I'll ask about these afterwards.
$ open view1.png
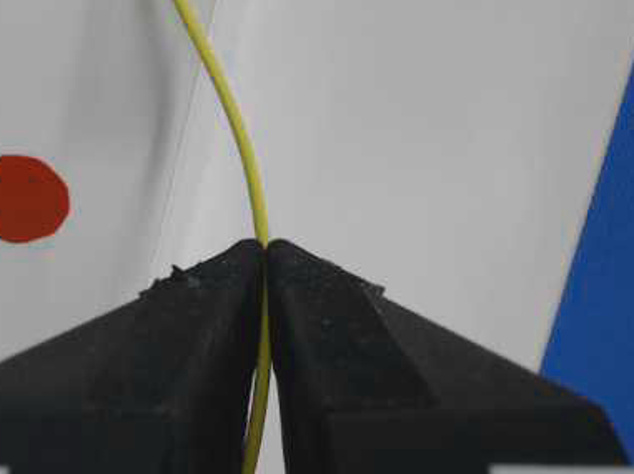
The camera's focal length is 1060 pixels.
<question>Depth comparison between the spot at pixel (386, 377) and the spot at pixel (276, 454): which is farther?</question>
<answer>spot at pixel (276, 454)</answer>
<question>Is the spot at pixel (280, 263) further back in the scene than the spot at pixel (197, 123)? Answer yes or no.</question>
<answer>No.</answer>
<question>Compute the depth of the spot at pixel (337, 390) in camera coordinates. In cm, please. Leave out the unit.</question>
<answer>8.8</answer>
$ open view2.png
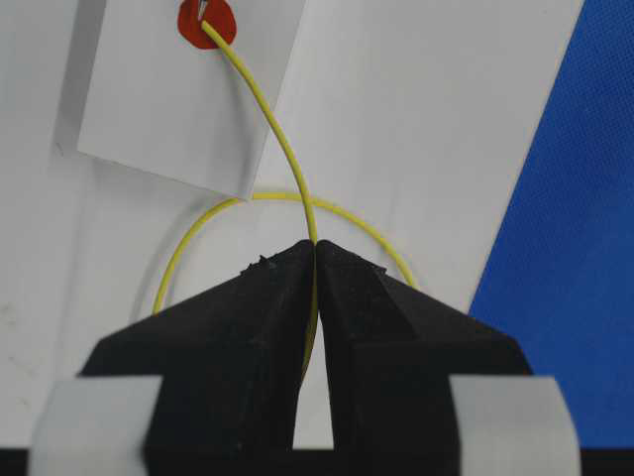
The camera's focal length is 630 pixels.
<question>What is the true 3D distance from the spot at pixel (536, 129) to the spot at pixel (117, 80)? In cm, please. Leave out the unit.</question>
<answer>14.0</answer>
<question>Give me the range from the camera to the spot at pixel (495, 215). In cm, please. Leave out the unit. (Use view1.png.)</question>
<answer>22.5</answer>
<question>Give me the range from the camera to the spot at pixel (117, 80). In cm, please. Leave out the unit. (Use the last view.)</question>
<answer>18.2</answer>
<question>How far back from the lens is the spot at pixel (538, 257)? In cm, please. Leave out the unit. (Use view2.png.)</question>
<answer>23.3</answer>
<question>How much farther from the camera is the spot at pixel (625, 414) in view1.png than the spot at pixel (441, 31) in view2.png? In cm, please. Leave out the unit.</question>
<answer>3.4</answer>
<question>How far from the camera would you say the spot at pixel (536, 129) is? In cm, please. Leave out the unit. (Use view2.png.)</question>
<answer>21.9</answer>
